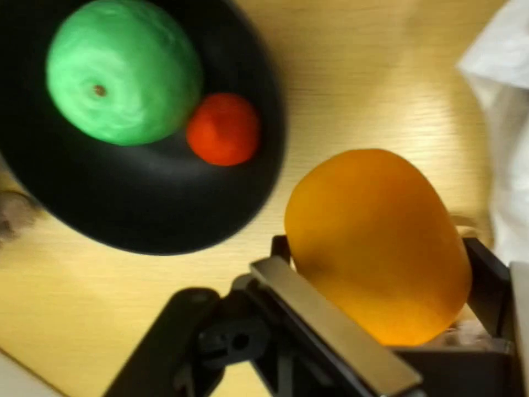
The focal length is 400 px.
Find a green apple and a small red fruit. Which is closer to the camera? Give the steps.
Green apple: at (123, 71), depth ≈ 19.7 cm
Small red fruit: at (223, 129), depth ≈ 22.9 cm
Compare the depths: 19.7 < 22.9
Answer: green apple
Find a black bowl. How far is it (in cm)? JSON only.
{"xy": [140, 199], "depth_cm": 28.5}
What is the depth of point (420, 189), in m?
0.138
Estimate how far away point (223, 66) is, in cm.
25.2
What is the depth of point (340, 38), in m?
0.244
